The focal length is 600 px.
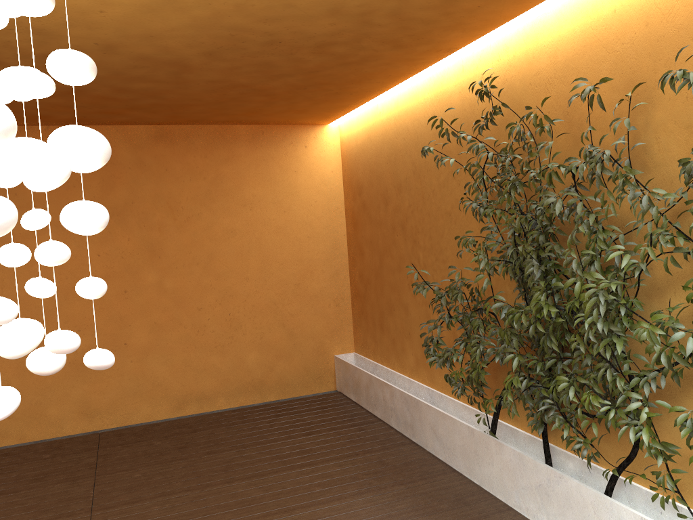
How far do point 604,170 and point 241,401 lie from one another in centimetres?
479

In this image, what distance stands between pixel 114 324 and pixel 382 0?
4.29 m

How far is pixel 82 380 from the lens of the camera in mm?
5896

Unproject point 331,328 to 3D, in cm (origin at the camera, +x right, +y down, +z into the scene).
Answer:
(-17, 77, 680)

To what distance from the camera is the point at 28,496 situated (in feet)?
14.6

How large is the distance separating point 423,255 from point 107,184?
3204 mm

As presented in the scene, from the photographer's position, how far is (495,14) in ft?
11.4

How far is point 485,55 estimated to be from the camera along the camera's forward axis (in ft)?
13.3

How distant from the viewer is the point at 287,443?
5196 millimetres

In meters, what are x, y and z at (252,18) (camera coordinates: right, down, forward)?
(-0.51, -1.31, 3.26)

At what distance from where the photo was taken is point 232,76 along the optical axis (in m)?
4.41

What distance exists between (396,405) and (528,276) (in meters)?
2.33

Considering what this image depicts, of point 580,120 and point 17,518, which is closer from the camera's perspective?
point 580,120

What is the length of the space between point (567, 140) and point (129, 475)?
13.2ft

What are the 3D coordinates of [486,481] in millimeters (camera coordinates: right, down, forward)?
(942, 1487, 4027)

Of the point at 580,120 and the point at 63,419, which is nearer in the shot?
the point at 580,120

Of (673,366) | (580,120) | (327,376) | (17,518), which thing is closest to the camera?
(673,366)

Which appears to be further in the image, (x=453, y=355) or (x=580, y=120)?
(x=453, y=355)

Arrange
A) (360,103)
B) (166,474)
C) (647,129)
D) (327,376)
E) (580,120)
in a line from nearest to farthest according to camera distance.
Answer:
(647,129) < (580,120) < (166,474) < (360,103) < (327,376)

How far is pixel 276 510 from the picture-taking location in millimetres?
3946

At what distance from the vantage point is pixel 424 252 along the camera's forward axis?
511 centimetres

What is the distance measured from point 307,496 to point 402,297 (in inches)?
82.7

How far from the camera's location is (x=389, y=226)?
5730 mm
